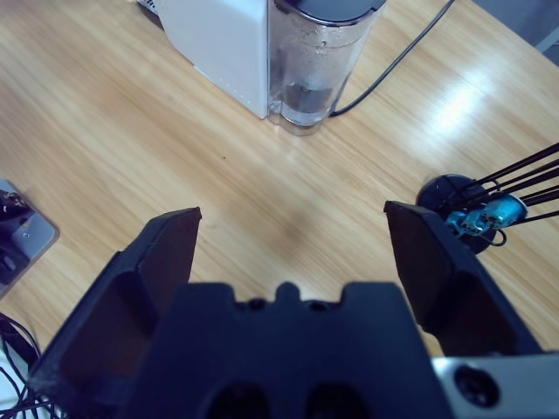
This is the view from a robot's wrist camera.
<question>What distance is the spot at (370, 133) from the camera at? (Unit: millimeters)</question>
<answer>362 millimetres</answer>
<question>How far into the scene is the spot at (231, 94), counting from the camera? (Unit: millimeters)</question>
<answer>349 millimetres</answer>
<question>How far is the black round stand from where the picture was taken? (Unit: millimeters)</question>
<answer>316 millimetres</answer>
